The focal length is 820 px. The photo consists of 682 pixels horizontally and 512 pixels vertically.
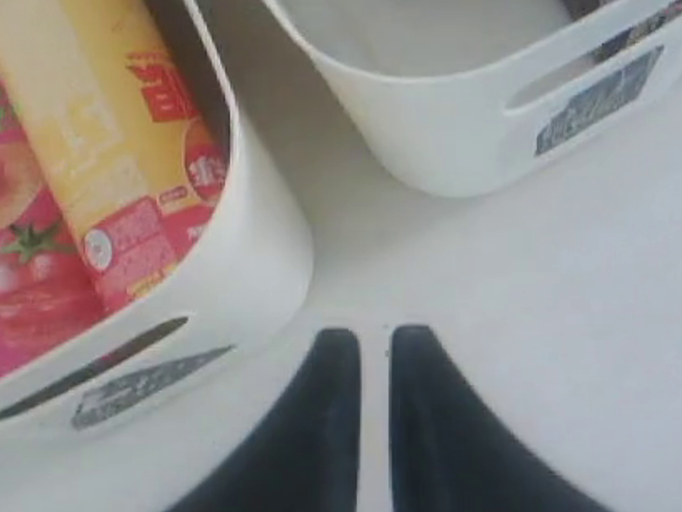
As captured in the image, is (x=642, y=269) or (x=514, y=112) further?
(x=642, y=269)

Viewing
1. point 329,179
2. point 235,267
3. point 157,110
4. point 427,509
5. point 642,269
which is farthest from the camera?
point 329,179

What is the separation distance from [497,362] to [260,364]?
0.355ft

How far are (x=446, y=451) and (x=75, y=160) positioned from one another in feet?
0.849

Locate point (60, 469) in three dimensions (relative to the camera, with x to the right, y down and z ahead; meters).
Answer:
(-0.129, 0.098, 0.391)

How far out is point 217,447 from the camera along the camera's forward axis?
1.235ft

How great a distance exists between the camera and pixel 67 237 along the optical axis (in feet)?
1.066

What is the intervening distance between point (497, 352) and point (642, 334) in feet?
0.201

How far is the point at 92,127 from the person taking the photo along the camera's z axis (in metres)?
0.312

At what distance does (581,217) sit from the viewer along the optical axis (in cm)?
36.6

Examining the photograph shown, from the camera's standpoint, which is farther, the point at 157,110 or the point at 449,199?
the point at 449,199

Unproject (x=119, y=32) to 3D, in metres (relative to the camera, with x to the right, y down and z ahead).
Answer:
(-0.088, -0.089, 0.326)

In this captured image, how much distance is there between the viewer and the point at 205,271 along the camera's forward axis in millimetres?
259

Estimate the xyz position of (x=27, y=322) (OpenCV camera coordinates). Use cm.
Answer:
(-11.5, 2.4, 31.1)

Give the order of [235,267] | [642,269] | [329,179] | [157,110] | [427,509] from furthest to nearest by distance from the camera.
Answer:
[329,179], [642,269], [157,110], [235,267], [427,509]

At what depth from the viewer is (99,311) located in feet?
1.034

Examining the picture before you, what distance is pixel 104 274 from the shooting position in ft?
1.004

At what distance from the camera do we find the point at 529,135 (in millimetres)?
318

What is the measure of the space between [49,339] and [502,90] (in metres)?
0.185

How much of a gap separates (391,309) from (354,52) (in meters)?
0.129

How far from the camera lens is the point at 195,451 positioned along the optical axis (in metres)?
0.378

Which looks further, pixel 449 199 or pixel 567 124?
pixel 449 199

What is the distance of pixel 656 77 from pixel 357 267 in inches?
6.10
